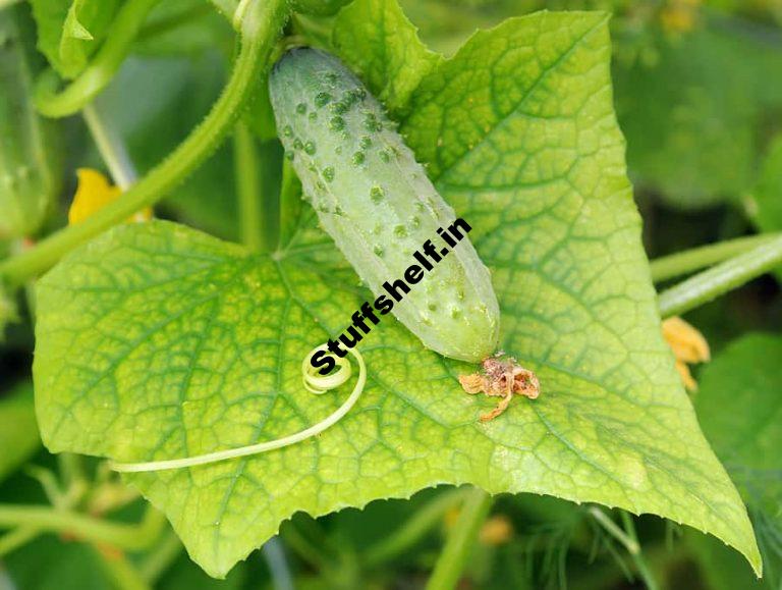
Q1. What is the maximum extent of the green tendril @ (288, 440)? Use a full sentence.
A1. Based on the photo, the length of the green tendril @ (288, 440) is estimated at 6.6 cm.

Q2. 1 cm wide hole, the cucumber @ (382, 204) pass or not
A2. No

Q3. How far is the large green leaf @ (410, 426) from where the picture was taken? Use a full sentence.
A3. Along the camera's viewing axis, the large green leaf @ (410, 426) is 34.9 cm out.

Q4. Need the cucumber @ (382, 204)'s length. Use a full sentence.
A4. From one end to the other, the cucumber @ (382, 204) is roughly 8.9 cm.

